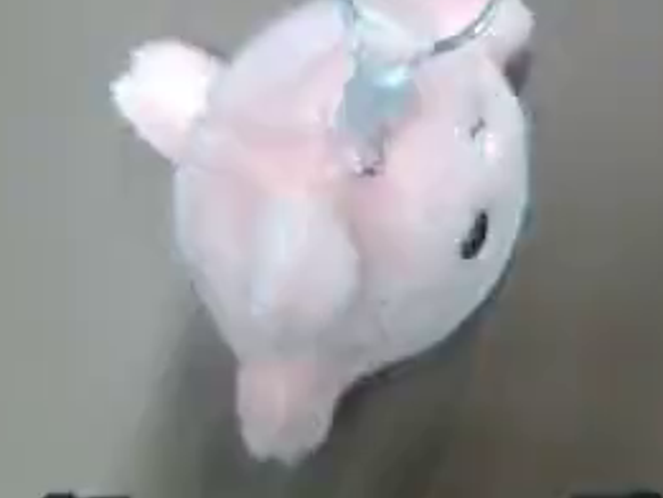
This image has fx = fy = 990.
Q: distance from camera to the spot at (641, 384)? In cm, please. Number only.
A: 24.9
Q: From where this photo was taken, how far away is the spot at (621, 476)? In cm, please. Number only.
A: 25.1
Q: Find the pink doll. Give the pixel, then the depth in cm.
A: (339, 186), 17.1 cm
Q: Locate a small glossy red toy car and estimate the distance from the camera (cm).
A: no small glossy red toy car visible
